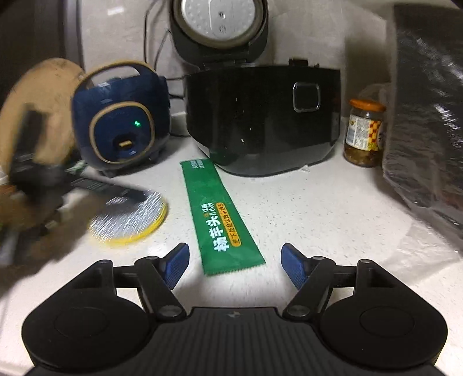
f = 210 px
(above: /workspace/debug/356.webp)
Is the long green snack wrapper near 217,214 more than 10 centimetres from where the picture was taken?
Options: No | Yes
Yes
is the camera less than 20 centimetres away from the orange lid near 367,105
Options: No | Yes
No
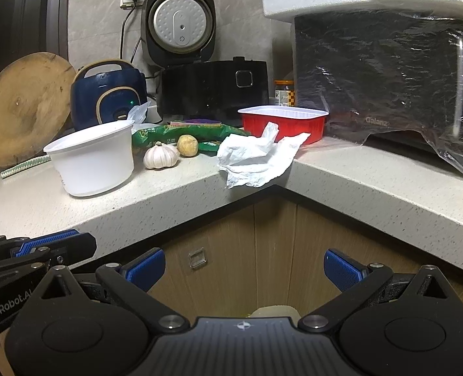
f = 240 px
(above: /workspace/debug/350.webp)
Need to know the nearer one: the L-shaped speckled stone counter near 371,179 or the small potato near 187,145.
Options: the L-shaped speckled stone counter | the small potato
the L-shaped speckled stone counter
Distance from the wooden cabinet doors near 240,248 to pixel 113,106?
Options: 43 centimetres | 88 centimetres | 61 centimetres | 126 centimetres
43 centimetres
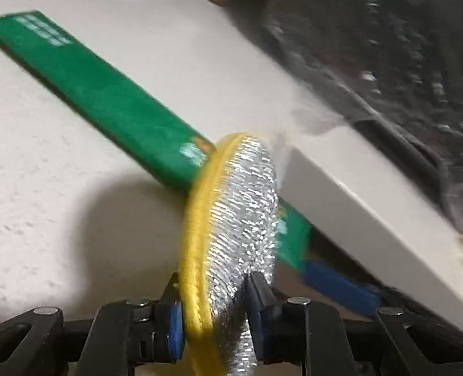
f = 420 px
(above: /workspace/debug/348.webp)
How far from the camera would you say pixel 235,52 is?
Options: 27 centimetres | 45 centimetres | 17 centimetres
45 centimetres
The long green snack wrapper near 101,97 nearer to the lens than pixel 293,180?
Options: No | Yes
Yes
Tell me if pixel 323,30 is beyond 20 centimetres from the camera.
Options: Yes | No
Yes
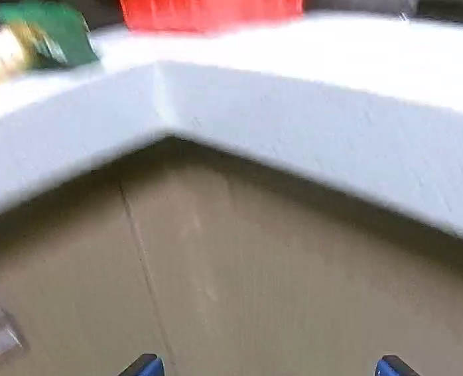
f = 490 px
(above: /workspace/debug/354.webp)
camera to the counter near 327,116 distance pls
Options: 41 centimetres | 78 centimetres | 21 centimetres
21 centimetres
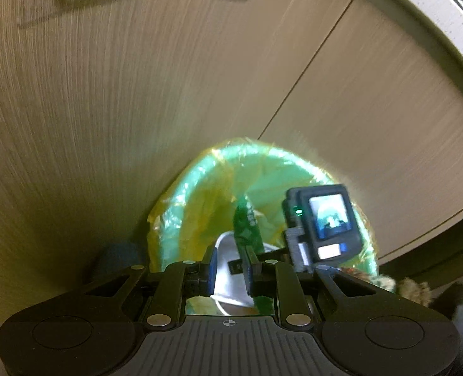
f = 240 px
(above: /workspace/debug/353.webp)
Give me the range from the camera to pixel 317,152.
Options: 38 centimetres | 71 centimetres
38 centimetres
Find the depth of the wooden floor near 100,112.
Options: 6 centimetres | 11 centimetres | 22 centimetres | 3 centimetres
11 centimetres
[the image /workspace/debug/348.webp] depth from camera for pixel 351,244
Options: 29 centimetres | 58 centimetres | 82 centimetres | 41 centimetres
41 centimetres
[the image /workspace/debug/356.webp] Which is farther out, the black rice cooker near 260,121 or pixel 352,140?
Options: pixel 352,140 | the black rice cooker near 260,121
pixel 352,140
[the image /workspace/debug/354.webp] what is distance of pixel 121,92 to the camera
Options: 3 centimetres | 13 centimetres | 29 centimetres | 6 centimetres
29 centimetres
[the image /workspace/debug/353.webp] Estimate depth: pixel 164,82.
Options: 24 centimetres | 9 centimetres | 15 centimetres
15 centimetres
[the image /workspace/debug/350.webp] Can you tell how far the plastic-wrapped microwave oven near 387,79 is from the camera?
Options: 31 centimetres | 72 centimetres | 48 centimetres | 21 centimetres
31 centimetres
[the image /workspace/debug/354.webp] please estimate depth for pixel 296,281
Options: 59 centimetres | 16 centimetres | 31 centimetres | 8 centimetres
31 centimetres
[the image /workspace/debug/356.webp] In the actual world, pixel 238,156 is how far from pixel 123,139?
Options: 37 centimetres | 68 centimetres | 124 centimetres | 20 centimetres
20 centimetres
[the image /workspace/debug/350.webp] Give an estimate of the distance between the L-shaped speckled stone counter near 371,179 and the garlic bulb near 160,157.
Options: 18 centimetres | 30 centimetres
30 centimetres
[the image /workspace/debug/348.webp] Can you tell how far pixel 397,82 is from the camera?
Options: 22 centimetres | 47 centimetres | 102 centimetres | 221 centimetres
47 centimetres
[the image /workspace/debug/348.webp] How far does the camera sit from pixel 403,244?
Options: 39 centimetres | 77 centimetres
39 centimetres
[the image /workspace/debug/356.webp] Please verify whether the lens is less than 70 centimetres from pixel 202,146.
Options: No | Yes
Yes
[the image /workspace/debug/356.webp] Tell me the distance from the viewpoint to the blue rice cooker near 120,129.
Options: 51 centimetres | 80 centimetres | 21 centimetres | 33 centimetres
33 centimetres
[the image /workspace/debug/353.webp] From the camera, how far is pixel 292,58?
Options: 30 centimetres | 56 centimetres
30 centimetres
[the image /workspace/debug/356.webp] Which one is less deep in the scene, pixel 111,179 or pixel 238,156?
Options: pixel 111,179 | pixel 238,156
pixel 238,156
